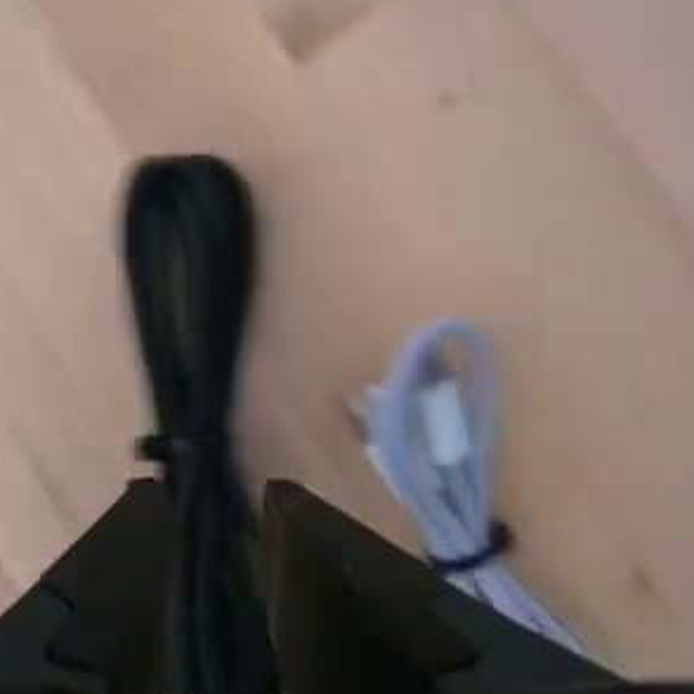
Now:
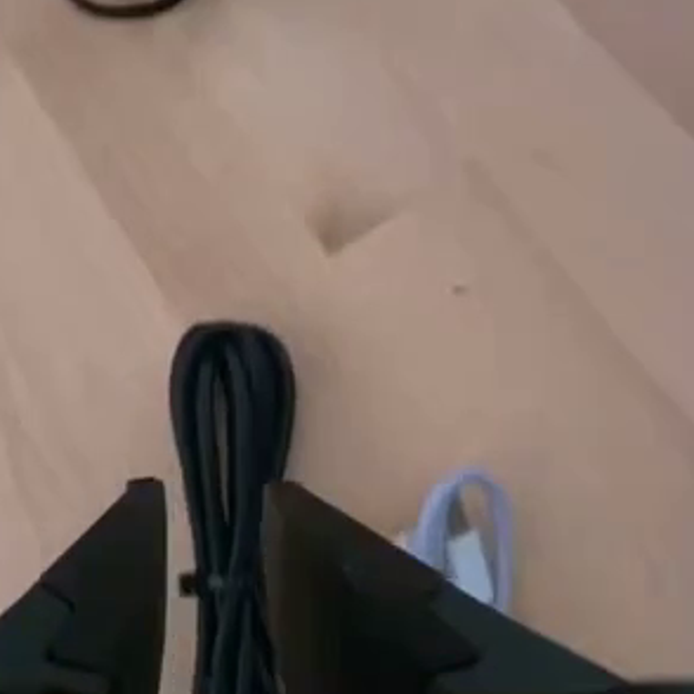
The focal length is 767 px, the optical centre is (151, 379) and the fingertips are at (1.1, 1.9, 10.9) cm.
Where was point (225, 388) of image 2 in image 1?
[178, 230]
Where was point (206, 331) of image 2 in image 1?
[155, 168]
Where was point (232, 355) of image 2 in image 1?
[184, 197]
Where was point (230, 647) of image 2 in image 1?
[193, 506]
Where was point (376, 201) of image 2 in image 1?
out of view
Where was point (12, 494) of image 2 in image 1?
out of view
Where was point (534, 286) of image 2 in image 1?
[536, 94]
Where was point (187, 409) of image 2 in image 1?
[134, 254]
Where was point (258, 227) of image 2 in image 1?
[213, 34]
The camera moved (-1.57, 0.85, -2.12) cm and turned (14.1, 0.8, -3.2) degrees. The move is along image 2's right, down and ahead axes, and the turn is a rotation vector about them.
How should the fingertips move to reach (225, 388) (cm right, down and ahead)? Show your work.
Match in image 1: (178, 230)
Lens distortion: small
Corrected for the turn = (178, 230) rotated by (-14.1, -0.8, 3.2) degrees = (170, 422)
Parallax in x = 170 − 225 = -55 px
Pixels from centre = 170 − 151 = 19 px
Depth = (focal length × move right − pixels from centre × move ahead) ÷ parallax = (767 × (-1.57) − 19 × (-2.12)) ÷ (-55) = (-1204.19 − (-40.28)) ÷ (-55) = -1163.91 ÷ (-55) = 21.2 cm
Right of the camera = (x − centre x) × depth ÷ focal length = (225 − 151) × 21.2 ÷ 767 = 2.0 cm
Down from the camera = (y − centre y) × depth ÷ focal length = (388 − 379) × 21.2 ÷ 767 = 0.2 cm
Offset = (right, down, depth) − fingertips = (2.0, 0.2, 21.2) − (1.1, 1.9, 10.9) = (0.9, -1.7, 10.3) cm
Is that point where the fingertips would close? no
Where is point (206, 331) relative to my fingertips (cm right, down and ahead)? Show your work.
Match in image 1: (155, 168)
Lens distortion: small
Corrected for the turn = (155, 168) rotated by (-14.1, -0.8, 3.2) degrees = (150, 362)
Parallax in x = 150 − 206 = -56 px
Pixels from centre = 150 − 151 = -1 px
Depth = (focal length × move right − pixels from centre × move ahead) ÷ parallax = (767 × (-1.57) − (-1) × (-2.12)) ÷ (-56) = (-1204.19 − 2.12) ÷ (-56) = -1206.31 ÷ (-56) = 21.5 cm
Right of the camera = (x − centre x) × depth ÷ focal length = (206 − 151) × 21.5 ÷ 767 = 1.5 cm
Down from the camera = (y − centre y) × depth ÷ focal length = (331 − 379) × 21.5 ÷ 767 = -1.3 cm
Offset = (right, down, depth) − fingertips = (1.5, -1.3, 21.5) − (1.1, 1.9, 10.9) = (0.4, -3.2, 10.6) cm
Is that point where the fingertips would close? no
